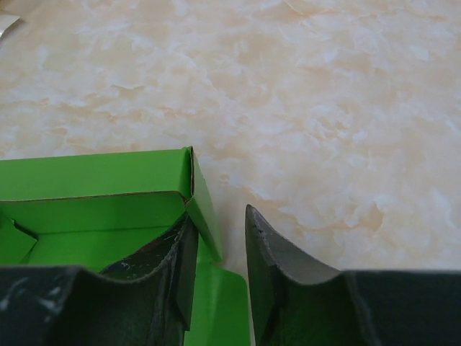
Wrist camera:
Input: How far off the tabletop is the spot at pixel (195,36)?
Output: It's 0.000 m up.
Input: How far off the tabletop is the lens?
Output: The camera is at 0.193 m.
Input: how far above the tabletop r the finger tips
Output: The tips are 0.047 m up.
